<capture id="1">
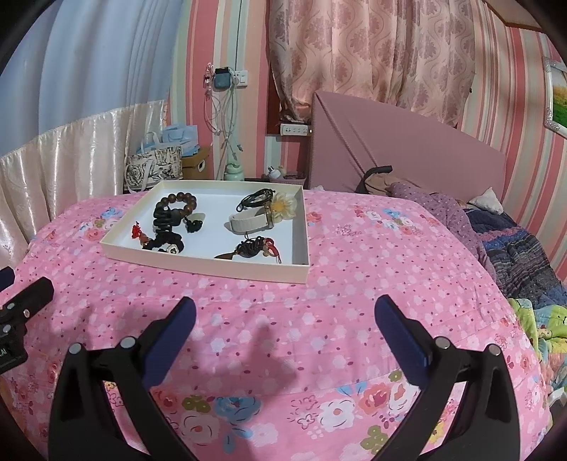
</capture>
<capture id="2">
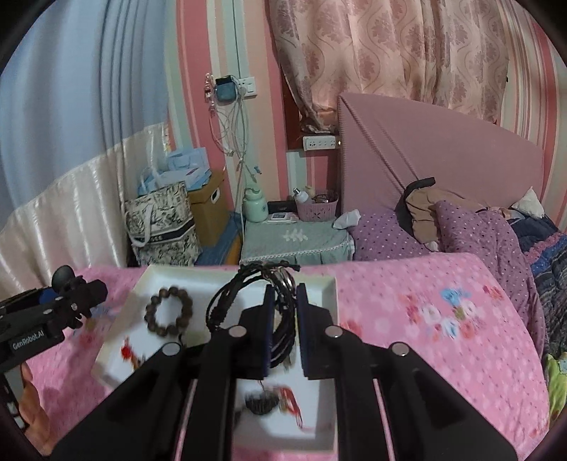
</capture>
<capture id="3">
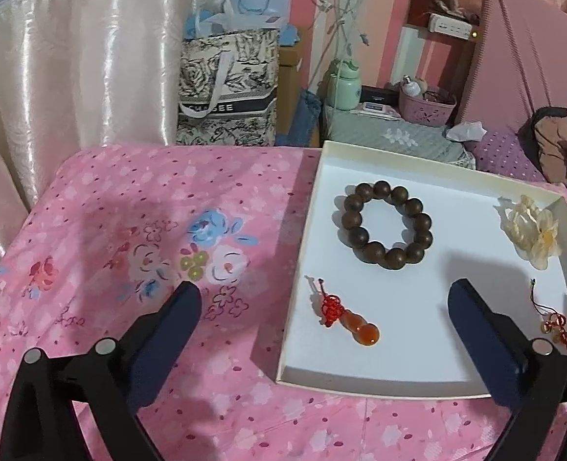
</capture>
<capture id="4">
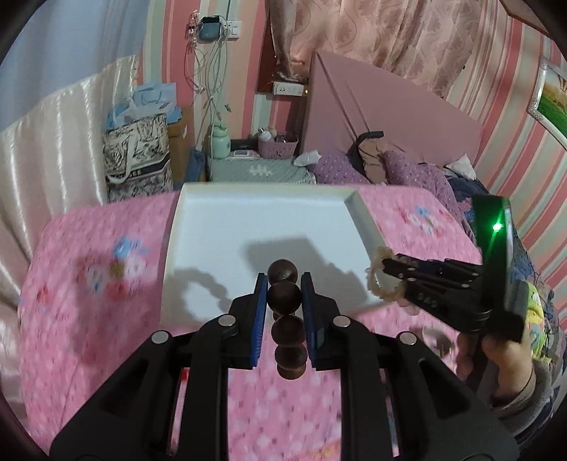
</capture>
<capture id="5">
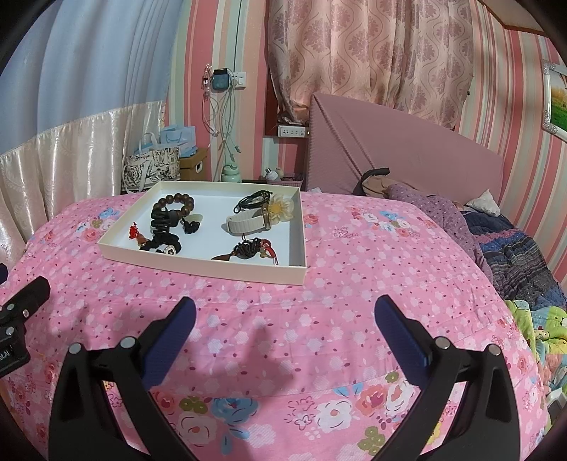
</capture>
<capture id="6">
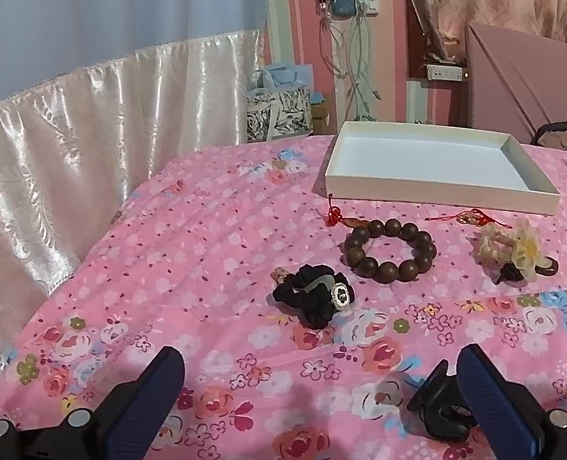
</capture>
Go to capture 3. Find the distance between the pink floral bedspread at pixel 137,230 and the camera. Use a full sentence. Seen from the camera, the pink floral bedspread at pixel 137,230 lies at a depth of 10.5in.
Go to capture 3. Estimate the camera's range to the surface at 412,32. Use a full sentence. The range from the camera to the surface at 412,32 is 30.0in.
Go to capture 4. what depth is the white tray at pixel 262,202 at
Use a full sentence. The white tray at pixel 262,202 is at a depth of 15.4in.
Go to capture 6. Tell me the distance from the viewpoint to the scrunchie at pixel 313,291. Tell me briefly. The scrunchie at pixel 313,291 is at a depth of 10.4in.
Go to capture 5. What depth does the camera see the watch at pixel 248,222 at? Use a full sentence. The watch at pixel 248,222 has a depth from the camera of 13.3in.
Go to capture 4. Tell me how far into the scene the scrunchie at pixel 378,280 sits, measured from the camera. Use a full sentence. The range from the camera to the scrunchie at pixel 378,280 is 8.6in.
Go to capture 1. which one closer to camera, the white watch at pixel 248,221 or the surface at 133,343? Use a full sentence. Looking at the white watch at pixel 248,221 and the surface at 133,343, what sits nearer the lens is the surface at 133,343.
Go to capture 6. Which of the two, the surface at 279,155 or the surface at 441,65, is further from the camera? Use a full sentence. As for the surface at 279,155 and the surface at 441,65, the farther away is the surface at 441,65.
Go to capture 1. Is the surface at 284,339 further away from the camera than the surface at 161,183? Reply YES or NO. NO.
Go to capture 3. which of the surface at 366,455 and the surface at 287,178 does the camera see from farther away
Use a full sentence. Checking the surface at 366,455 against the surface at 287,178, the farther from the camera turns out to be the surface at 287,178.
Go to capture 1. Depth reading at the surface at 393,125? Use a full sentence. The surface at 393,125 has a depth from the camera of 39.9in.
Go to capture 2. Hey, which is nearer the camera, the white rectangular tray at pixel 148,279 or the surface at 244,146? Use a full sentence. From the camera's viewpoint, the closer of the white rectangular tray at pixel 148,279 and the surface at 244,146 is the white rectangular tray at pixel 148,279.
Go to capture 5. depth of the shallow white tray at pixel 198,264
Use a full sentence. The z-distance from the camera to the shallow white tray at pixel 198,264 is 10.3in.
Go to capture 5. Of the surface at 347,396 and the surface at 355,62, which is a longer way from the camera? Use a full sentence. Depth comparison of the surface at 347,396 and the surface at 355,62: the farther is the surface at 355,62.
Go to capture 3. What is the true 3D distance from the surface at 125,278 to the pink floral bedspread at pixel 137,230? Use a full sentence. A straight line from the surface at 125,278 to the pink floral bedspread at pixel 137,230 would be 2.0in long.
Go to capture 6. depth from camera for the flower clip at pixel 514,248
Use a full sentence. Seen from the camera, the flower clip at pixel 514,248 lies at a depth of 10.0in.
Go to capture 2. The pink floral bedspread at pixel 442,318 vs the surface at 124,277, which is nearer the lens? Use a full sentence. Looking at the pink floral bedspread at pixel 442,318 and the surface at 124,277, what sits nearer the lens is the pink floral bedspread at pixel 442,318.
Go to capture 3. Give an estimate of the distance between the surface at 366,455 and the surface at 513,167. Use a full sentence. The straight-line distance between the surface at 366,455 and the surface at 513,167 is 35.3in.
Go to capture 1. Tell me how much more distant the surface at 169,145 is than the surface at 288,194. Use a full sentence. From the viewpoint, the surface at 169,145 is farther than the surface at 288,194 by approximately 17.7in.
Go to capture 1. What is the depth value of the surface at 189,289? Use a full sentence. Along the camera's viewing axis, the surface at 189,289 is 10.1in out.
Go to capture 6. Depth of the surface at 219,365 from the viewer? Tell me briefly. The surface at 219,365 lies at roughly 9.6in from the camera.
